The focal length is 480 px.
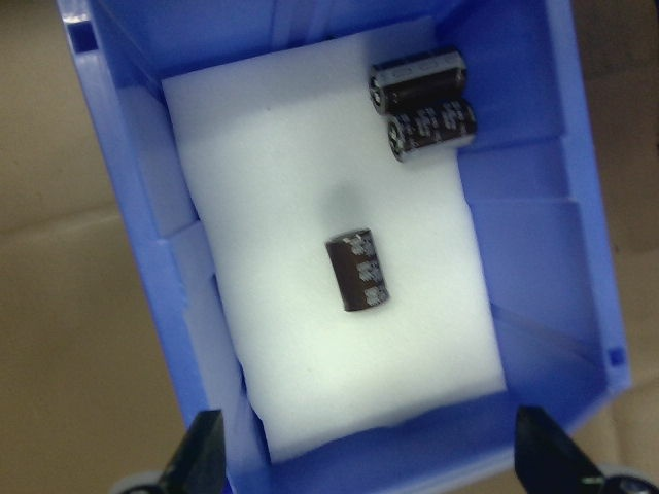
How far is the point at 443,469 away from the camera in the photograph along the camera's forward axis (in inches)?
11.35

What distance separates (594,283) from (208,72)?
260mm

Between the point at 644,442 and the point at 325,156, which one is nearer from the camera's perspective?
the point at 325,156

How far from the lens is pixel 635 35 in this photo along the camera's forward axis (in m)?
0.357

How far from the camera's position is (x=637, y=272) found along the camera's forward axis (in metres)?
0.380

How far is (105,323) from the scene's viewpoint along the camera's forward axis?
1.071 feet

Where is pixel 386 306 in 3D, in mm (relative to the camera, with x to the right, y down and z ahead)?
(38, 43, 341)

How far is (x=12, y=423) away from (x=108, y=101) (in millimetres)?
255

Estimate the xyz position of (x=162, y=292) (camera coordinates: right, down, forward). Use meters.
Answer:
(-0.078, 0.021, 0.216)

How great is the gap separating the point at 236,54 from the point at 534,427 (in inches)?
10.50

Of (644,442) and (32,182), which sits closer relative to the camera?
(32,182)

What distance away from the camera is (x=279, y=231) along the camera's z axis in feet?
1.058

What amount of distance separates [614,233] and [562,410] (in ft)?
0.520

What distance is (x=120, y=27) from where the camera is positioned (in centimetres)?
23.0

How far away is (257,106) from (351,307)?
14.6cm

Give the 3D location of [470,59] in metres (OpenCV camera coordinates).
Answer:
(0.084, -0.115, 0.292)

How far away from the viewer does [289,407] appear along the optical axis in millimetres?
336

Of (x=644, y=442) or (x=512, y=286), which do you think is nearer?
(x=512, y=286)

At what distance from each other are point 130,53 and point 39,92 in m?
0.107

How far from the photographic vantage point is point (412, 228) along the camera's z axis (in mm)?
338

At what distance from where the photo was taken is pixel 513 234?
0.986ft
